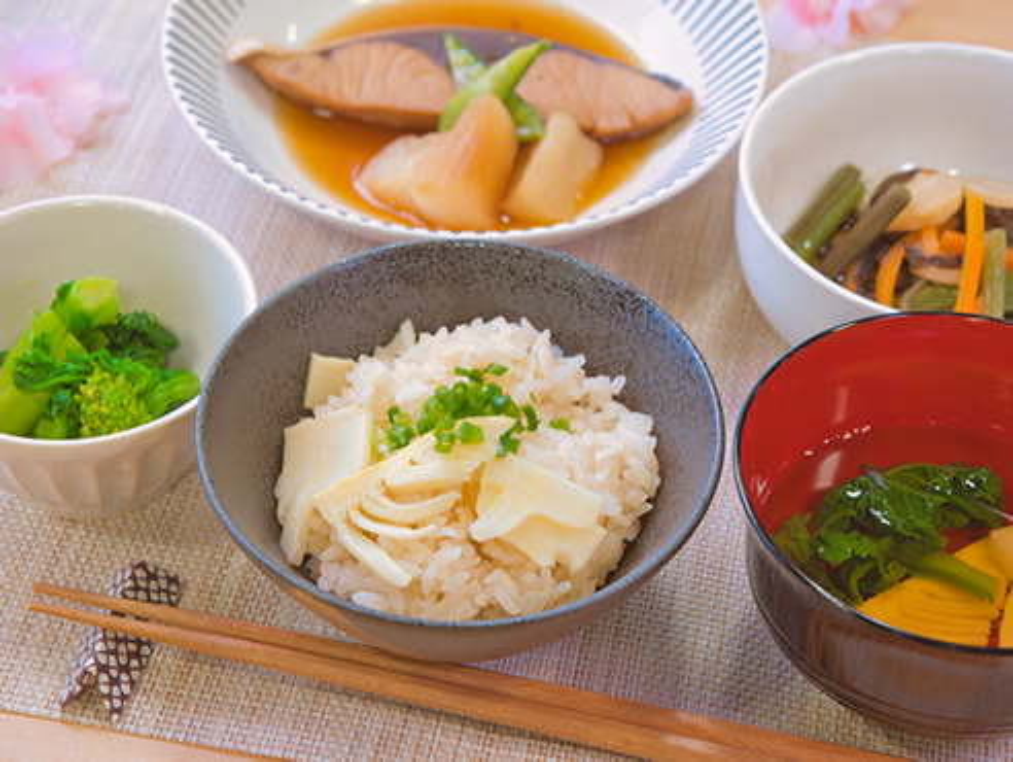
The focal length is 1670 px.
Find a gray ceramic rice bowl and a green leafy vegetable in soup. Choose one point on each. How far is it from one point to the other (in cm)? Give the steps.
Gray ceramic rice bowl: at (435, 303), depth ≈ 40.5 cm
Green leafy vegetable in soup: at (894, 530), depth ≈ 35.8 cm
Gap across the image ≈ 11.2 cm
Depth gap = 40.5 - 35.8 = 4.7 cm
Straight-line distance = √(gap across the image² + depth gap²) = √(11.2² + 4.7²) = 12.1 cm
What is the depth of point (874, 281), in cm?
44.3
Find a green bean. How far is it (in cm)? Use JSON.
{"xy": [493, 81], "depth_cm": 49.5}
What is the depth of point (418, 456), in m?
0.363
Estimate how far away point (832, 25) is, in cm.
55.1
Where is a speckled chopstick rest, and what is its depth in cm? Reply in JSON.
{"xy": [118, 647], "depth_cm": 37.1}
